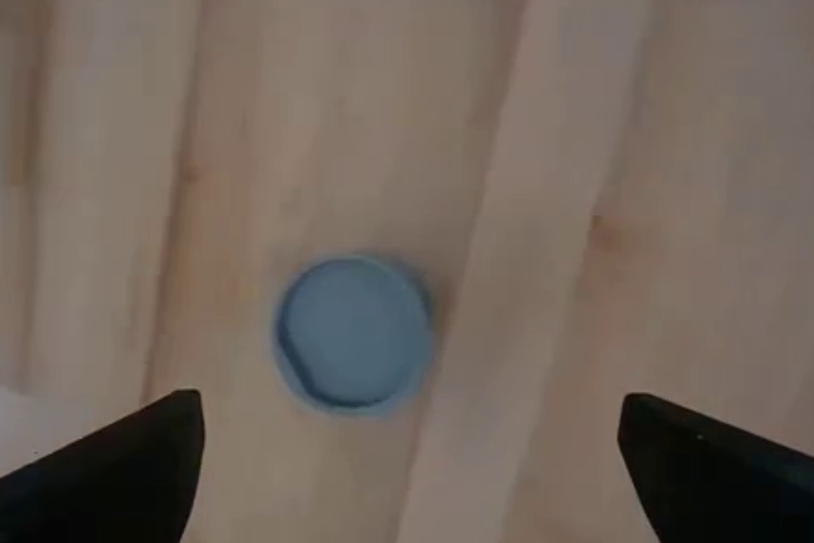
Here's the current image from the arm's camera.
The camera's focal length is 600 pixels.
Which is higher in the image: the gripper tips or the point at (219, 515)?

the gripper tips

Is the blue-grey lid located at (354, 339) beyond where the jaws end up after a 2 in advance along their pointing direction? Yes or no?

yes

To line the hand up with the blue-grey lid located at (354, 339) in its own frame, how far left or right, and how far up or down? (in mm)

left: 17 mm and down: 39 mm

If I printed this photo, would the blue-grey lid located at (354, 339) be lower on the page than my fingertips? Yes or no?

no

